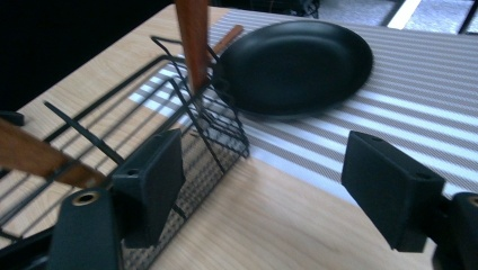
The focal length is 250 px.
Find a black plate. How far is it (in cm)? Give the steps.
Pixel: (295, 65)
Edges: (230, 84), (370, 49)
Size in the image = sqrt((370 - 230)^2 + (84 - 49)^2) = 144 px
True size: about 18.8 cm
Distance = focal length * true size / size in the image = 250 * 18.8 / 144 = 32.6 cm
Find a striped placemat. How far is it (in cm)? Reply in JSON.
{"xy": [412, 107], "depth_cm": 27.5}
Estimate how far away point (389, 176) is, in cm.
7.4
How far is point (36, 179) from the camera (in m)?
0.338
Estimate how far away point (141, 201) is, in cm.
6.8
